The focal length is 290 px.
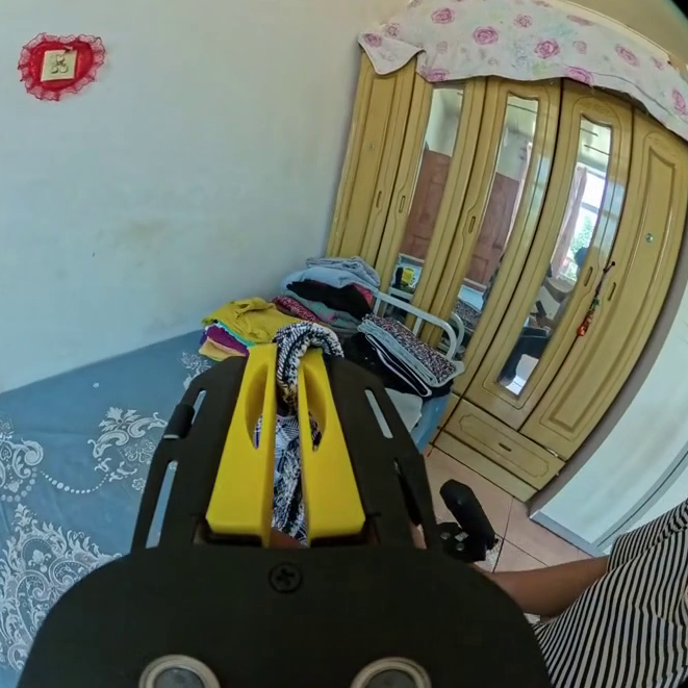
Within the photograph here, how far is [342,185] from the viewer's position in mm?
1492

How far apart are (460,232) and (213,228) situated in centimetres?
111.1

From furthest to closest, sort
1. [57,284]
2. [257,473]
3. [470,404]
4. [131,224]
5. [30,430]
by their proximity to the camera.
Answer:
[470,404] > [131,224] > [57,284] > [30,430] > [257,473]

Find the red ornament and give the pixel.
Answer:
[60,65]

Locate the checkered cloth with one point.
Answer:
[292,433]

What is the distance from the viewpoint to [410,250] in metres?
1.506

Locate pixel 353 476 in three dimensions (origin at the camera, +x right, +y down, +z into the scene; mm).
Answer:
(3, 34, 72)

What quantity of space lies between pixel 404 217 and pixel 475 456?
1.459 meters

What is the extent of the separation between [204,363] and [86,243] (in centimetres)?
60.3

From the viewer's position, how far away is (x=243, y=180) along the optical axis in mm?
1049

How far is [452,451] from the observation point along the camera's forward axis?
1778mm

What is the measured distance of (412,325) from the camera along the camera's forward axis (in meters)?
1.561

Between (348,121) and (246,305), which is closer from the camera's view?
(246,305)

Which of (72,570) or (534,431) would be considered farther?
(534,431)

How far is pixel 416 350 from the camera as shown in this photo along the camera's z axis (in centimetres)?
112.5

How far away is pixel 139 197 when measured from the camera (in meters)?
0.735

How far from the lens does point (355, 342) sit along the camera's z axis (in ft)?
4.052

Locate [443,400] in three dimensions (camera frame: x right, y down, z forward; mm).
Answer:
(454, 244, 1279)

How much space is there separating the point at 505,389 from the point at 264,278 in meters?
1.400
